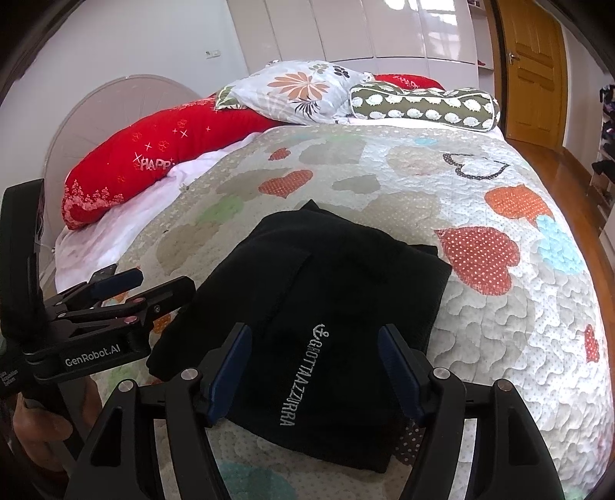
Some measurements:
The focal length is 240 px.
Camera-to-heart-patterned quilt at [500, 308] range?
(A) 5.9 in
(B) 12.0 in
(C) 2.9 in
(D) 24.5 in
Answer: (A) 5.9 in
Which of the surface at [449, 359] or the surface at [397, 140] is the shorter distance from the camera?
(A) the surface at [397, 140]
(B) the surface at [449, 359]
Answer: (B) the surface at [449, 359]
What's the depth to the surface at [352, 151]?
(A) 9.6 in
(B) 15.5 in
(C) 3.6 in
(D) 5.9 in
Answer: (B) 15.5 in
Along the viewing direction, how far away is the surface at [416, 392]?
(A) 4.2 in
(B) 2.7 in
Answer: (B) 2.7 in
Could you estimate how far the surface at [324, 293] is from the camera?
(A) 2.8 in
(B) 5.9 in
Answer: (B) 5.9 in
Estimate the distance from the camera to the surface at [162, 400].
(A) 3.6 in
(B) 2.4 in
Answer: (B) 2.4 in
